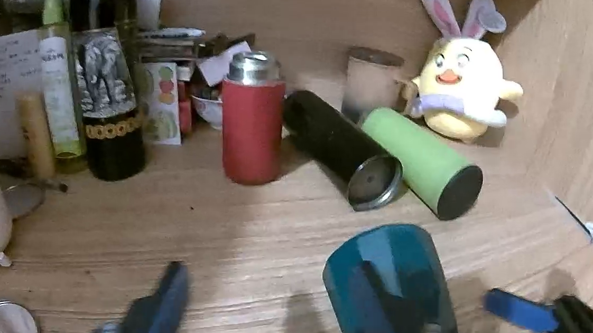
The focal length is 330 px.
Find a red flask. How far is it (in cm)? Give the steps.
Location: (251, 124)
Opposite edges: (222, 116), (282, 120)
Size in the image = √((282 − 222)² + (120 − 116)²) = 60 px
Physical size ≈ 5.7 cm
Depth = focal length × physical size / size in the image = 330 × 5.7 / 60 = 31.4 cm
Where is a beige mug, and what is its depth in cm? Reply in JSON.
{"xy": [370, 82], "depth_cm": 44.6}
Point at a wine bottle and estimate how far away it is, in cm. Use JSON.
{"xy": [108, 55], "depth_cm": 25.3}
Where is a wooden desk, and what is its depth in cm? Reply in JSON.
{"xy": [246, 246], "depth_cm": 26.0}
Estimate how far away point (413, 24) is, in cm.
48.9
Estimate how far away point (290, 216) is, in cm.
29.7
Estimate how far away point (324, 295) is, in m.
0.221
